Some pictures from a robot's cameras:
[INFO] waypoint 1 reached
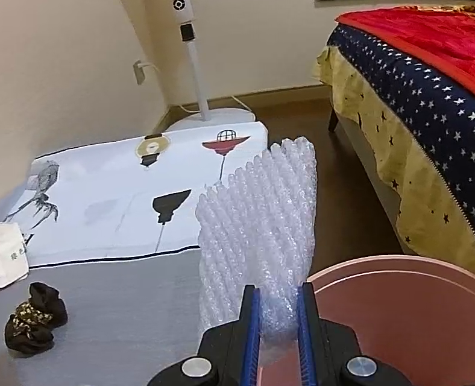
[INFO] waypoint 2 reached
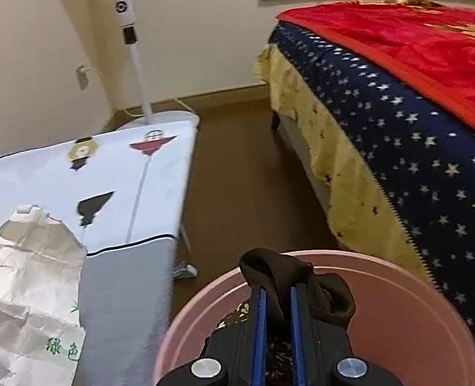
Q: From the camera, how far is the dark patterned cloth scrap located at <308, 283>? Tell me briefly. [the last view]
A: Close to 123 millimetres.
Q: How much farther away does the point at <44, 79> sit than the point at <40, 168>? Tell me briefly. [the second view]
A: by 416 millimetres
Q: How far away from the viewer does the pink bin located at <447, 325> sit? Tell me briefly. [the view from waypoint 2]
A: Looks like 254 millimetres.
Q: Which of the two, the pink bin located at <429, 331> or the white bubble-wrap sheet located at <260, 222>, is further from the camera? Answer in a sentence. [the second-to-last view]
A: I think the pink bin.
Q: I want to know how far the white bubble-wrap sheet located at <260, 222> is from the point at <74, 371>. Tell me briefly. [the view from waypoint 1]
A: Estimated: 258 millimetres.
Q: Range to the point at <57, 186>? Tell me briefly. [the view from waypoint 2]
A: 532 millimetres, roughly.
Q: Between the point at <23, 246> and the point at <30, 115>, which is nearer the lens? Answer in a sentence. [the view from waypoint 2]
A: The point at <23, 246> is in front.
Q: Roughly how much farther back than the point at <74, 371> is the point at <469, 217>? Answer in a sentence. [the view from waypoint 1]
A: The gap is 47 millimetres.
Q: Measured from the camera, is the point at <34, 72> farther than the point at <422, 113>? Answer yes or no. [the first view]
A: Yes
